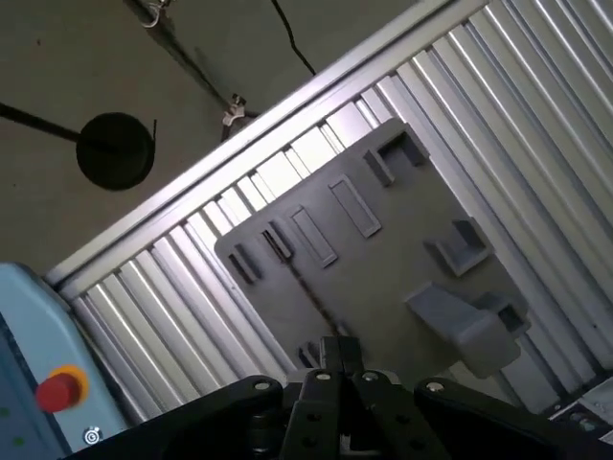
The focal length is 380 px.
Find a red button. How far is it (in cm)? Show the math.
Position in the image: (58, 393)
Edges: (52, 377), (64, 409)
Apparent size = sqrt((64 - 52)^2 + (409 - 377)^2) = 34 px
True size: about 2.8 cm
Depth = focal length * true size / apparent size = 380 * 2.8 / 34 = 31.3 cm
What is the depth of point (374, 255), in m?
0.34
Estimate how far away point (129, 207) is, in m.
1.18
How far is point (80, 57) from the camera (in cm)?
117.7
